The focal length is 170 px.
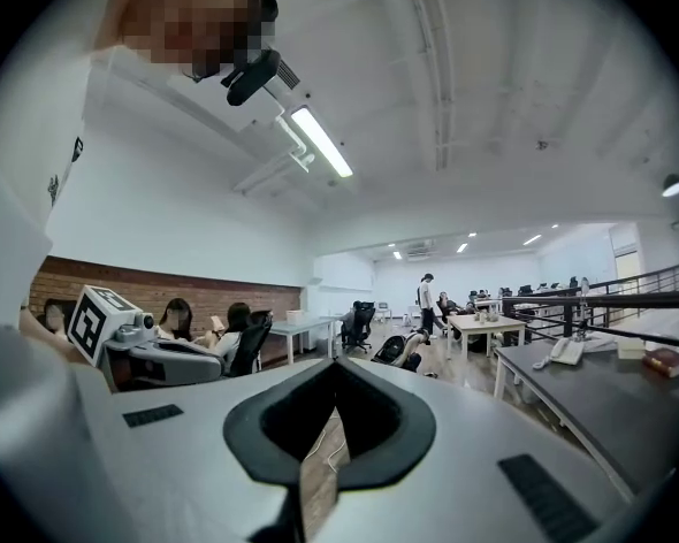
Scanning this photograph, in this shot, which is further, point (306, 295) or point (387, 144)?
point (306, 295)

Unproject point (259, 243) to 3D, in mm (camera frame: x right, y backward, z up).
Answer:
(-1332, -2711, 473)

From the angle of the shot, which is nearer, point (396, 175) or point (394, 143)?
point (394, 143)

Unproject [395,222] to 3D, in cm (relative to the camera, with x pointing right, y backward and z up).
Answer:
(103.9, -308.2, 90.9)

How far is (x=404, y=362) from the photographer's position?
185.6 centimetres

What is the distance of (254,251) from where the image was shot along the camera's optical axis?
2623mm

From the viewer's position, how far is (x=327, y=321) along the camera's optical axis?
320.6cm

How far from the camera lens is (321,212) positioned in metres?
3.83

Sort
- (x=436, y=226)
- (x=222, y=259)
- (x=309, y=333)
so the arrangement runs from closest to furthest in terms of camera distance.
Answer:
(x=222, y=259), (x=436, y=226), (x=309, y=333)

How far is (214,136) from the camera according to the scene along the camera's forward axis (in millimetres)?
1623

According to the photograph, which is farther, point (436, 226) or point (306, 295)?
point (306, 295)

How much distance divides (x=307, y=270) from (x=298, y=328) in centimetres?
161.6

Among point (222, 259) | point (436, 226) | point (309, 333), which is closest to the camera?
point (222, 259)

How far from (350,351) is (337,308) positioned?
149.5 centimetres

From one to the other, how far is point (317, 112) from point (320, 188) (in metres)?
1.55

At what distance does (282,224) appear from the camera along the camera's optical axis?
3.19 m

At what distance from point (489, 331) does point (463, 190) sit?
241.6cm

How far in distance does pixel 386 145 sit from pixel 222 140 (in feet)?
7.96

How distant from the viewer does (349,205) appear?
353.4 cm

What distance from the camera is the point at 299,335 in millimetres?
3642

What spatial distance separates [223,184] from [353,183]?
2.31m

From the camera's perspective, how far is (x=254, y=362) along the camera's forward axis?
154.5 centimetres

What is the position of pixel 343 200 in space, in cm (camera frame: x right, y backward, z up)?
(9.2, -360.9, 154.0)
